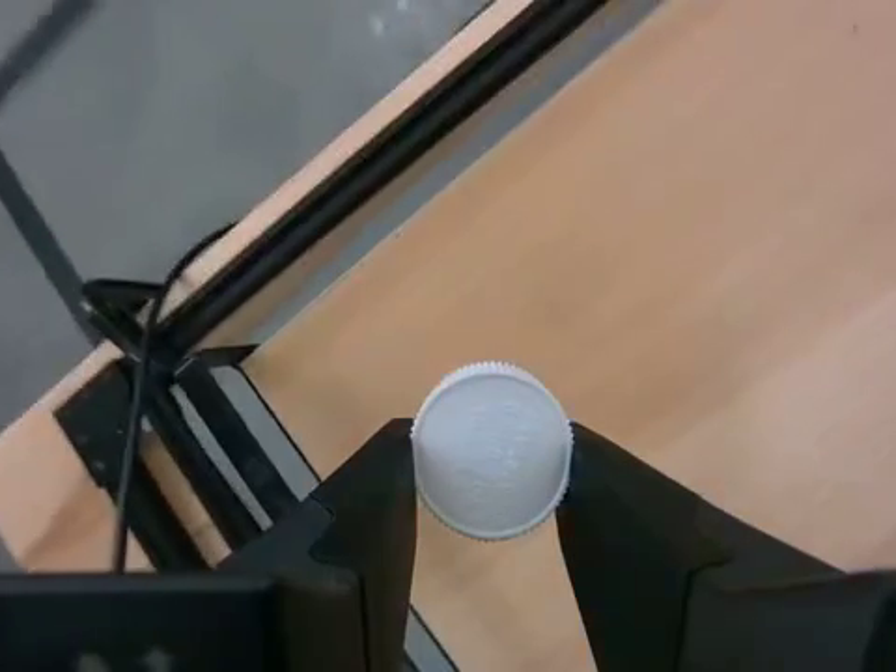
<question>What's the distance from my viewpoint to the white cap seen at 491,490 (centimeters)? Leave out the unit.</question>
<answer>9.1</answer>
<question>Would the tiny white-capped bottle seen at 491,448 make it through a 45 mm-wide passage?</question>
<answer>yes</answer>
